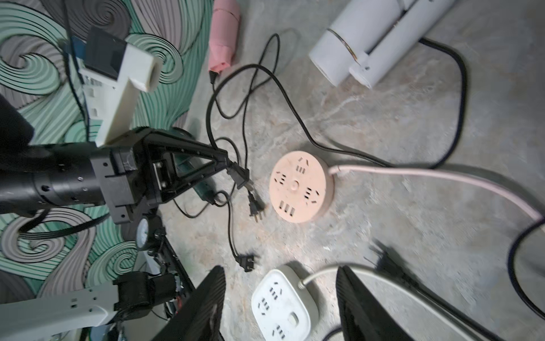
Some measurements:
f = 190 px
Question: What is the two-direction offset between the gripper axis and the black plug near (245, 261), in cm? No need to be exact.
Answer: 6cm to the left, then 23cm down.

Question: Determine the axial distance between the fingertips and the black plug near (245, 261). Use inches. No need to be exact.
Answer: 8in.

